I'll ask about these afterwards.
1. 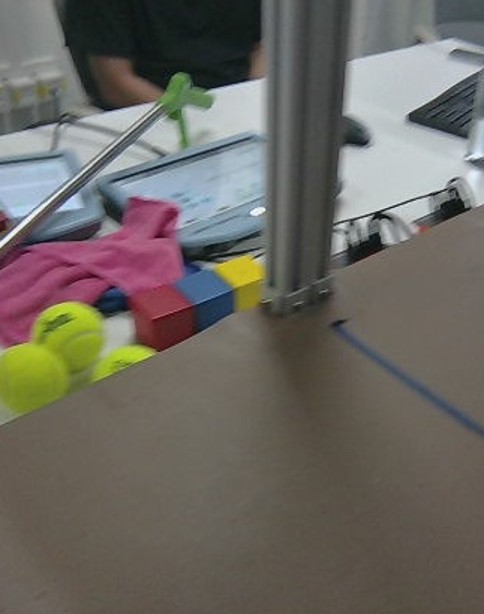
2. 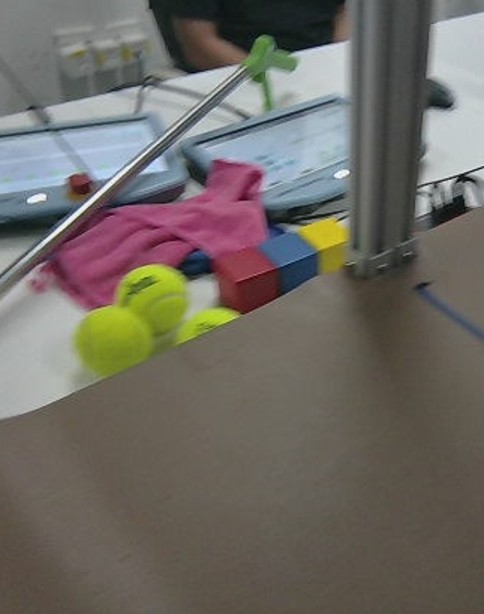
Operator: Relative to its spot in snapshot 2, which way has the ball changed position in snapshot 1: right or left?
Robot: left
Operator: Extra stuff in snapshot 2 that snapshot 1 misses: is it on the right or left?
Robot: left
